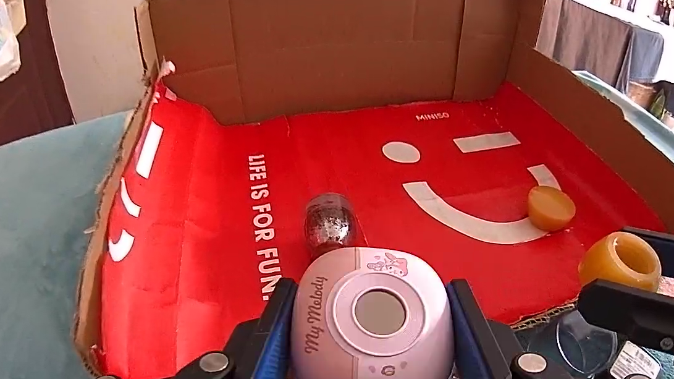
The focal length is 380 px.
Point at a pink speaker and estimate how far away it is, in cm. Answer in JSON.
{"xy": [372, 326], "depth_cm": 9.4}
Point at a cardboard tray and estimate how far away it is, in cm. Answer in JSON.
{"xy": [275, 44], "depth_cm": 30.5}
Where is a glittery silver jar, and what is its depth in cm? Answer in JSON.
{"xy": [330, 222], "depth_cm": 21.4}
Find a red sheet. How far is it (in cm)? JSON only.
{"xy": [210, 206], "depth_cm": 24.5}
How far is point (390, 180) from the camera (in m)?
0.29
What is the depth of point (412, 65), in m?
0.35
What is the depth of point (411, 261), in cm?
11.2
